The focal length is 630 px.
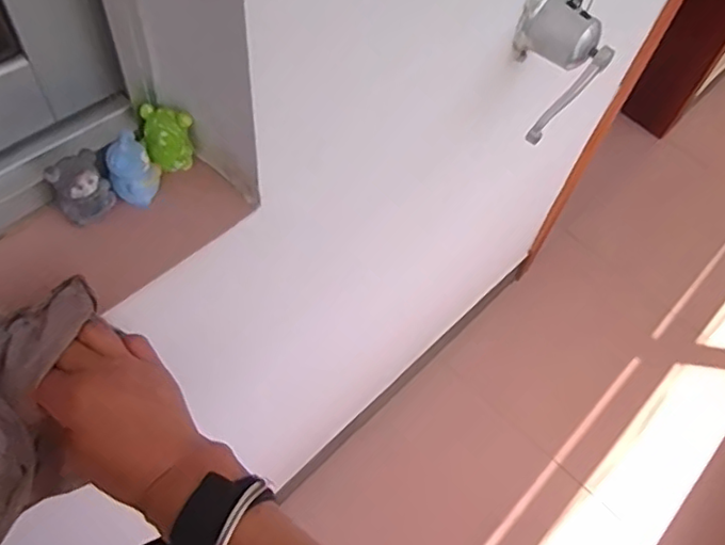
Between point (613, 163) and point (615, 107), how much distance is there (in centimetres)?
91.8

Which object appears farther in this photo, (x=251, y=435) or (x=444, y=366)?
(x=444, y=366)

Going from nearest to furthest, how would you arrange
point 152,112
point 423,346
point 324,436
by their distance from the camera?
1. point 152,112
2. point 324,436
3. point 423,346

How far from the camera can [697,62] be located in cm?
181.2

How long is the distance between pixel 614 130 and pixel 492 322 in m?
0.878

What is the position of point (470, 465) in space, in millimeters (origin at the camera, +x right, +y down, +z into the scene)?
(257, 458, 1459)

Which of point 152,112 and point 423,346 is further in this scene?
point 423,346

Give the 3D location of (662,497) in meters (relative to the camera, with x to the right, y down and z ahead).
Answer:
(0.708, 0.532, 1.434)

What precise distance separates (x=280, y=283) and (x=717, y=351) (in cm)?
139.2

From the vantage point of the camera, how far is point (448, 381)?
157.1cm

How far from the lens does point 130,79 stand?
488 millimetres

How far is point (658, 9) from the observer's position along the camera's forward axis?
40.31 inches

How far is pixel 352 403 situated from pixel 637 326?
880 millimetres

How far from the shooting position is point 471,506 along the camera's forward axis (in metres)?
1.401

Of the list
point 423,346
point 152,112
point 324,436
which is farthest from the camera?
point 423,346

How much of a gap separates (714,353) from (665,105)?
773 mm

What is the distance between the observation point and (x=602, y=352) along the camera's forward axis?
64.31 inches

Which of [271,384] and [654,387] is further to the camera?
[654,387]

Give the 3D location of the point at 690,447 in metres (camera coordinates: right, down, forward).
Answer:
(0.815, 0.436, 1.513)

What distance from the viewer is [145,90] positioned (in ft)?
1.635

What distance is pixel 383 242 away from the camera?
914mm

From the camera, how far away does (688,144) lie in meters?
2.075

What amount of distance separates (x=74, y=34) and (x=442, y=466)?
1.245m
